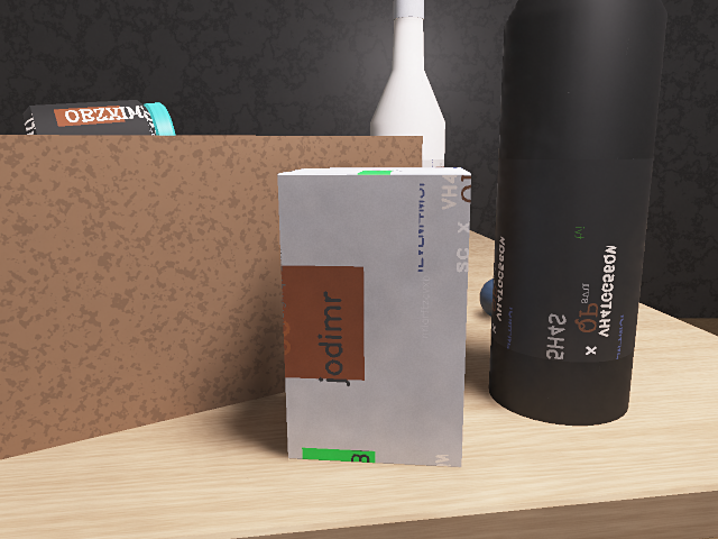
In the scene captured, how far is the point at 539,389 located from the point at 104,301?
10.10 inches

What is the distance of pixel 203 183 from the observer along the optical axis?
1.096ft

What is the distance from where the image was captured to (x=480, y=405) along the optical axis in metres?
0.364

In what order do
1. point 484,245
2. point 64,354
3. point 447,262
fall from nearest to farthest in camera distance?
point 447,262 < point 64,354 < point 484,245

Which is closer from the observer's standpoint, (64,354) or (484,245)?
(64,354)

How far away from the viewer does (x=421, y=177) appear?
265 millimetres

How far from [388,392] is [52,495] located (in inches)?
6.69

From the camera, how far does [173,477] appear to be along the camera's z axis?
0.287 meters

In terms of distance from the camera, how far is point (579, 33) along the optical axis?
11.55 inches

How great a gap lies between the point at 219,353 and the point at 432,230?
0.167 meters

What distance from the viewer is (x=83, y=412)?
32.3 centimetres

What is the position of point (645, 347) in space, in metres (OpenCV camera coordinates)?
(0.235, 0.064, 0.466)

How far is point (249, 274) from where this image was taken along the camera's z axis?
14.12 inches

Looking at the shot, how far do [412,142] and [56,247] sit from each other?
0.236 m

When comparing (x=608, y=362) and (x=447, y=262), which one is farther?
(x=608, y=362)

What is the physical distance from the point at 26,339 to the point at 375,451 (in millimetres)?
194

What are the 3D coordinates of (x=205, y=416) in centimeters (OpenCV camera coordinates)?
(-9.5, 9.1, 35.3)

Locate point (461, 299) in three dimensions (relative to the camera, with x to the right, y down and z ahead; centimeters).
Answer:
(5.0, 1.4, 27.5)

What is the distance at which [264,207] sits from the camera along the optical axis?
0.356 m

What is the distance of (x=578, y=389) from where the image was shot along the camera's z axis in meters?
0.332

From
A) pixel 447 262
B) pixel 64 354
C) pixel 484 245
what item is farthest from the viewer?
pixel 484 245

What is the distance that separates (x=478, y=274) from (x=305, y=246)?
493mm

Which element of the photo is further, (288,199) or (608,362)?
(608,362)
